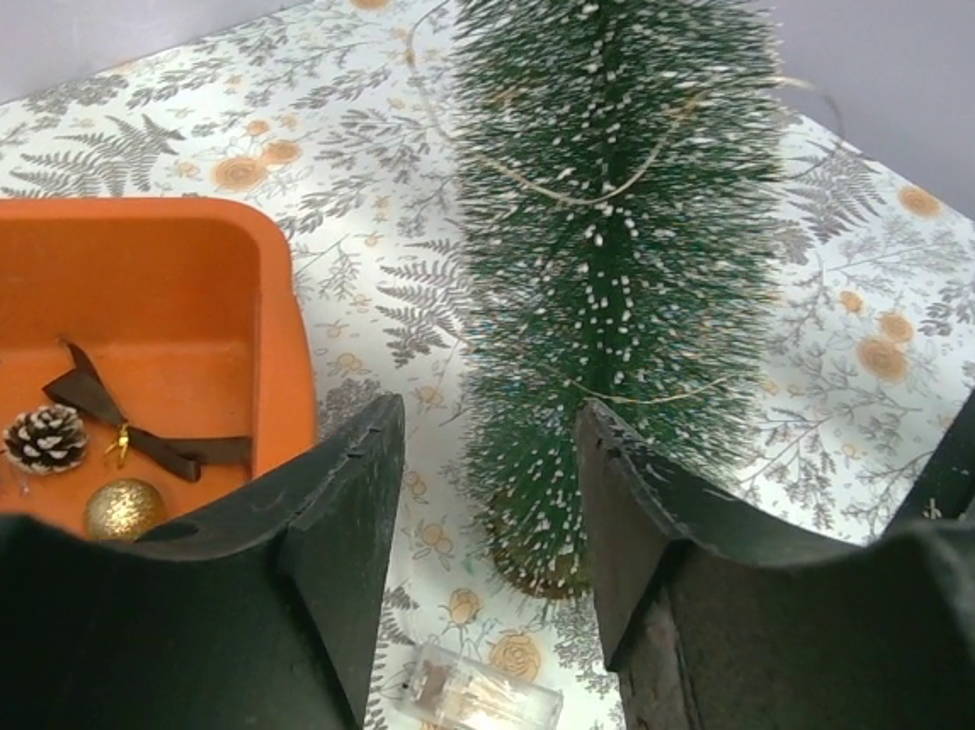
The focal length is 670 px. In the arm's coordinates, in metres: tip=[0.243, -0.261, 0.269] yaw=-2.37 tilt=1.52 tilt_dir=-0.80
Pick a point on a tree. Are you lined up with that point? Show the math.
Tree: pixel (616, 62)
Spot straight below the gripper: (426, 652)
Gap right in the picture ~ 0.028 m
Gap up in the picture ~ 0.086 m
Picture right, in the arm's axes = (cos(yaw), sin(yaw)) = (cos(-2.37), sin(-2.37)) = (-0.717, -0.697)
Picture up, in the arm's axes = (-sin(yaw), cos(yaw)) = (0.697, -0.717)
Move = gap right * picture right + gap up * picture up = 0.028 * (-0.717, -0.697) + 0.086 * (0.697, -0.717) = (0.040, -0.081) m
Goal = tip + move = (0.243, -0.261) + (0.040, -0.081) = (0.283, -0.342) m
Distance to move = sqrt(0.040**2 + (-0.081)**2) = 0.090 m
Lined up (within 0.02 m)? 0.090 >= 0.02, so no
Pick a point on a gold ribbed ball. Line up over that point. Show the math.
Gold ribbed ball: pixel (125, 507)
Spot straight below the gripper: (426, 652)
Gap right in the picture ~ -0.161 m
Gap up in the picture ~ 0.053 m
Picture right, in the arm's axes = (cos(yaw), sin(yaw)) = (cos(-2.37), sin(-2.37)) = (-0.717, -0.697)
Picture up, in the arm's axes = (-sin(yaw), cos(yaw)) = (0.697, -0.717)
Move = gap right * picture right + gap up * picture up = -0.161 * (-0.717, -0.697) + 0.053 * (0.697, -0.717) = (0.152, 0.074) m
Goal = tip + move = (0.243, -0.261) + (0.152, 0.074) = (0.395, -0.187) m
Distance to move = sqrt(0.152**2 + 0.074**2) = 0.169 m
Lined up before moving (within 0.02 m)? 0.169 >= 0.02, so no
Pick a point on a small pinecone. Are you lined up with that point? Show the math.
Small pinecone: pixel (45, 439)
Spot straight below the gripper: (426, 652)
Gap right in the picture ~ -0.213 m
Gap up in the picture ~ 0.087 m
Picture right, in the arm's axes = (cos(yaw), sin(yaw)) = (cos(-2.37), sin(-2.37)) = (-0.717, -0.697)
Picture up, in the arm's axes = (-sin(yaw), cos(yaw)) = (0.697, -0.717)
Move = gap right * picture right + gap up * picture up = -0.213 * (-0.717, -0.697) + 0.087 * (0.697, -0.717) = (0.213, 0.086) m
Goal = tip + move = (0.243, -0.261) + (0.213, 0.086) = (0.456, -0.175) m
Distance to move = sqrt(0.213**2 + 0.086**2) = 0.230 m
Lined up (within 0.02 m)? 0.230 >= 0.02, so no
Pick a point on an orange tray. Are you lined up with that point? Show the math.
Orange tray: pixel (171, 288)
Spot straight below the gripper: (426, 652)
Gap right in the picture ~ -0.170 m
Gap up in the picture ~ 0.182 m
Picture right, in the arm's axes = (cos(yaw), sin(yaw)) = (cos(-2.37), sin(-2.37)) = (-0.717, -0.697)
Picture up, in the arm's axes = (-sin(yaw), cos(yaw)) = (0.697, -0.717)
Move = gap right * picture right + gap up * picture up = -0.170 * (-0.717, -0.697) + 0.182 * (0.697, -0.717) = (0.249, -0.012) m
Goal = tip + move = (0.243, -0.261) + (0.249, -0.012) = (0.492, -0.273) m
Distance to move = sqrt(0.249**2 + (-0.012)**2) = 0.249 m
Lined up (within 0.02 m)? 0.249 >= 0.02, so no
